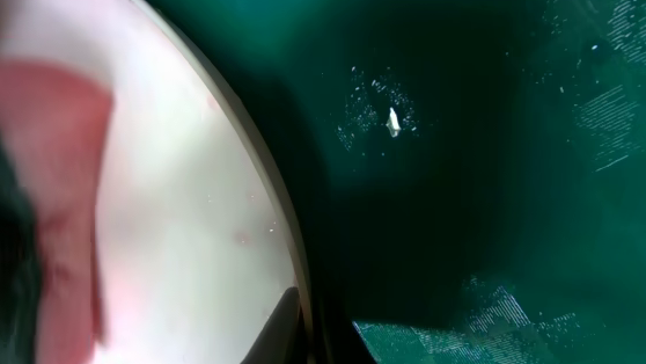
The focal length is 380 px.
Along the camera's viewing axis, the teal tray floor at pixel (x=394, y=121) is 8.5 centimetres out.
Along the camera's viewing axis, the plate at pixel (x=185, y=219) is 10.9 centimetres out.
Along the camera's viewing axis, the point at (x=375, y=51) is 8.1 centimetres out.
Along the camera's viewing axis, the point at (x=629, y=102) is 7.2 centimetres out.
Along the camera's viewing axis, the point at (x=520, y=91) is 7.6 centimetres out.
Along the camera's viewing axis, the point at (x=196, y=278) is 11.4 centimetres out.
